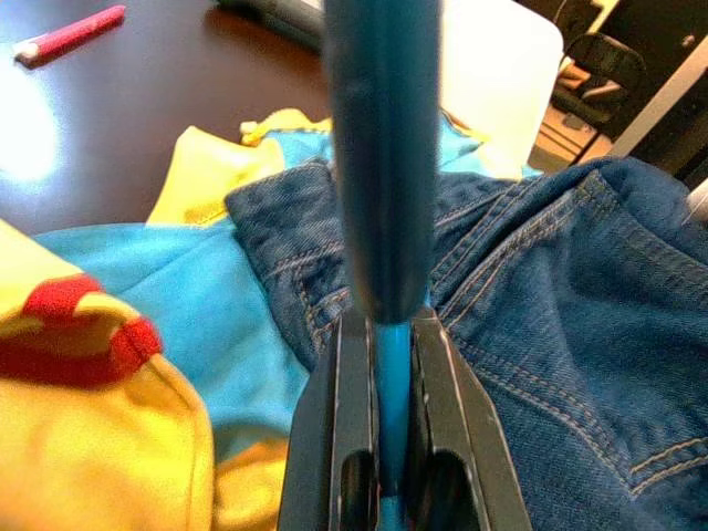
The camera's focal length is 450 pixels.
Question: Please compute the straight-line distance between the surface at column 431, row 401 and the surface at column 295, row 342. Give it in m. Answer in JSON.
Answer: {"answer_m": 0.119}

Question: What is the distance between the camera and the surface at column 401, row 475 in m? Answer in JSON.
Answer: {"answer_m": 0.075}

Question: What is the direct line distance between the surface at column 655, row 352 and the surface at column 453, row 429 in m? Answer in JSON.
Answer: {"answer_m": 0.157}

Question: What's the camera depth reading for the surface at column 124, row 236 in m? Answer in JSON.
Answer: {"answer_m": 0.194}

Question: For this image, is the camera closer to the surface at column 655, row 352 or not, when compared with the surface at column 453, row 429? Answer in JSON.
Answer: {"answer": false}

